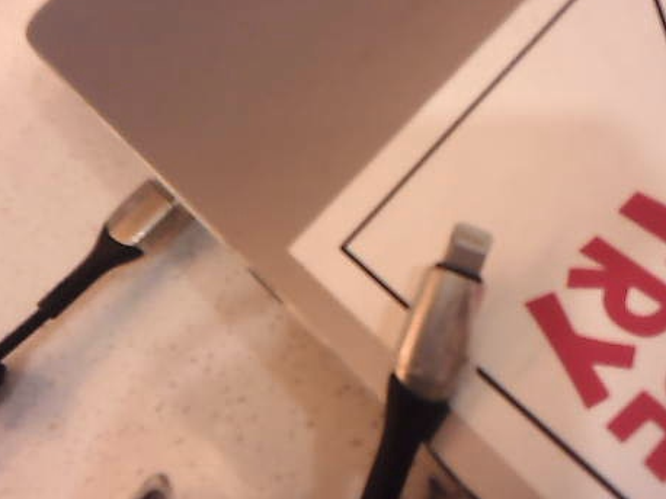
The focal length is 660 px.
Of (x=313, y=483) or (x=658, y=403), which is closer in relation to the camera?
(x=658, y=403)

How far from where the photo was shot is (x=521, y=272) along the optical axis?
0.10 metres

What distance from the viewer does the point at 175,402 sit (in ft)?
0.48

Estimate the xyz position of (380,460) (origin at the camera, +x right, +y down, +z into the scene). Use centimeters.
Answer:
(0.7, 3.2, 10.1)

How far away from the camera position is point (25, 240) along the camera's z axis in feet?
0.62

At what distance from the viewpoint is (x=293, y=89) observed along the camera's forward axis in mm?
143

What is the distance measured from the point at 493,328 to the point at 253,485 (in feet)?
0.20

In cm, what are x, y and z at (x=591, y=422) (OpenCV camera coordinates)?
(3.6, 2.4, 9.2)

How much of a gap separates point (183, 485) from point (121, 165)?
9.2 centimetres

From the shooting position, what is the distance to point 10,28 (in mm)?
243

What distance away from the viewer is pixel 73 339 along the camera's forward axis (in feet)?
0.55

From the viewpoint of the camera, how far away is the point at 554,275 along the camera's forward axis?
0.10m

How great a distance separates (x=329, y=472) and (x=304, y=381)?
1.9 cm

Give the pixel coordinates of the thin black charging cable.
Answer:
(428, 351)

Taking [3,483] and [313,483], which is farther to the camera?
[3,483]

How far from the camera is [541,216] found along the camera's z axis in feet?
0.35

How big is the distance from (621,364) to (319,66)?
0.286 feet

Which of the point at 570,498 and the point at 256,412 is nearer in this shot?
the point at 570,498
